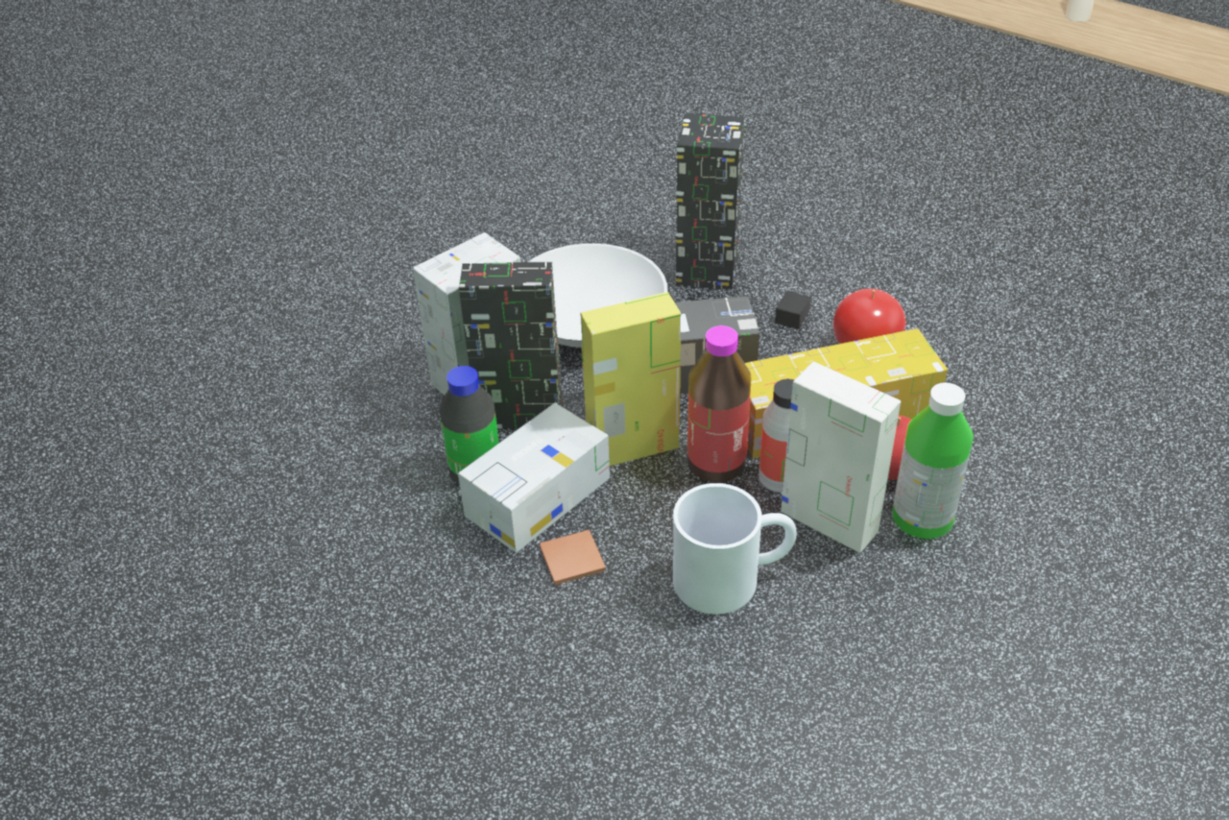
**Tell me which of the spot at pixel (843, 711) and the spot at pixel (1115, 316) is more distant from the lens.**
spot at pixel (1115, 316)

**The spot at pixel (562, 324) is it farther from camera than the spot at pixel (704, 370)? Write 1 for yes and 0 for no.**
1

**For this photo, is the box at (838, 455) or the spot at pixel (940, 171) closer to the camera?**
box at (838, 455)

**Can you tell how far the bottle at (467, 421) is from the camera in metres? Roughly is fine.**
1.2

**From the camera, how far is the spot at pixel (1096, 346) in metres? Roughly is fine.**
1.4

